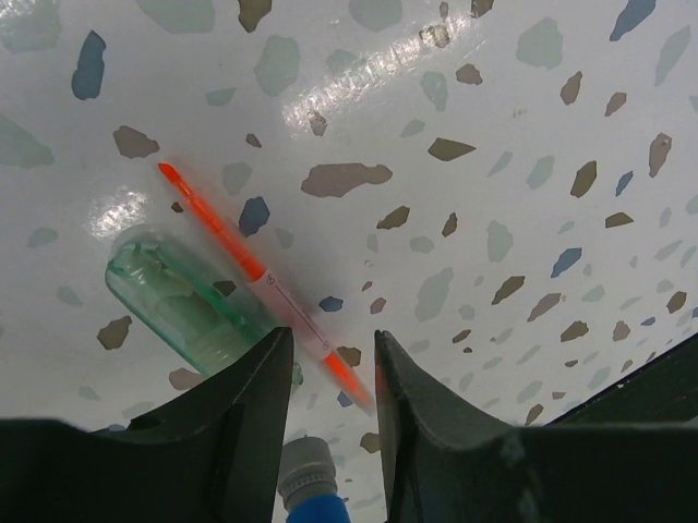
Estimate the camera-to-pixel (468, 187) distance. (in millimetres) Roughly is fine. 161
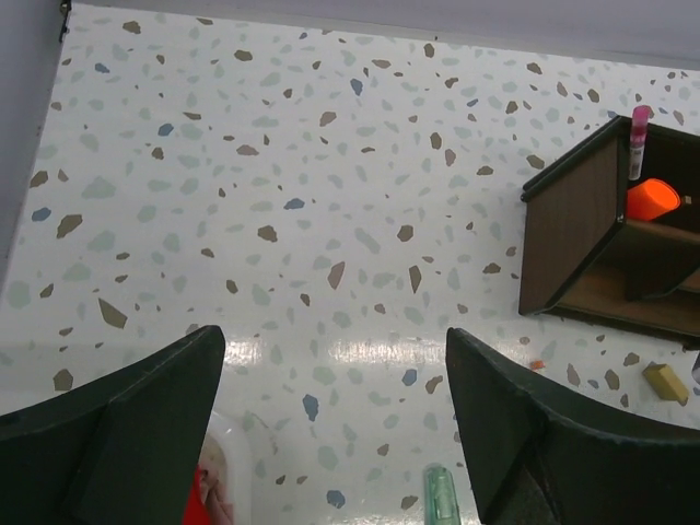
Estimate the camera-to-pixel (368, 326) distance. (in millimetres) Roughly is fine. 383
